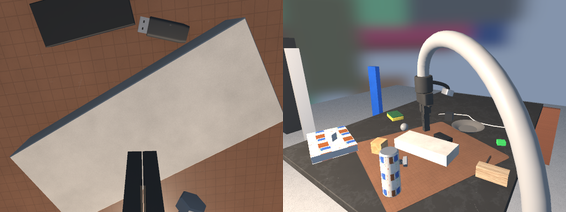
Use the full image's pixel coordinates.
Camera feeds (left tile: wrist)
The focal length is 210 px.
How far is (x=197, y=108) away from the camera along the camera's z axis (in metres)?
0.188

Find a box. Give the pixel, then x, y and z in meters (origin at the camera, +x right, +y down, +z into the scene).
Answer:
(157,115), at (0.014, 0.009, 0.190)

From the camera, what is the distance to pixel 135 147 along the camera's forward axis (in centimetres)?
20.1

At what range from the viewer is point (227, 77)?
0.179 metres

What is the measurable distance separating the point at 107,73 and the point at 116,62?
0.051ft

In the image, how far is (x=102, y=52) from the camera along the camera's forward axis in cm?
21.2

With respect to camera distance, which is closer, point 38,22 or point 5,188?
point 38,22

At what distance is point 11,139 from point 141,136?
159 millimetres

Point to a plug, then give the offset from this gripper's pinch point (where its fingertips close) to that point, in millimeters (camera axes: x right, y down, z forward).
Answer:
[163, 29], offset (20, -115, 46)

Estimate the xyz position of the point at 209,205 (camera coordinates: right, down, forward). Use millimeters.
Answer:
(91, 133, 278)

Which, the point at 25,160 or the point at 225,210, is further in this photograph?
the point at 225,210

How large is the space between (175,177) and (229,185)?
2.79 inches

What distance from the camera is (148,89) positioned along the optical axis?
0.182 meters

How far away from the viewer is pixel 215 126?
194 mm

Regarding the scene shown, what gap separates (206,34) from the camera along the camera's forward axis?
7.52 inches

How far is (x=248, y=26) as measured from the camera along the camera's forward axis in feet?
0.542

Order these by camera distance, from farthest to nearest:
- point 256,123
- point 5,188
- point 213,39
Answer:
point 5,188
point 256,123
point 213,39

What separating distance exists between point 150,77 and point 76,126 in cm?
8.2

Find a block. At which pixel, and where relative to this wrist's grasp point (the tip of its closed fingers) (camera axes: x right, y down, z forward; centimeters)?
(80,18), offset (-5.5, -11.9, 3.2)

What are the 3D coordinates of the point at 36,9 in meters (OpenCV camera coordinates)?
(-0.090, -0.084, 0.181)
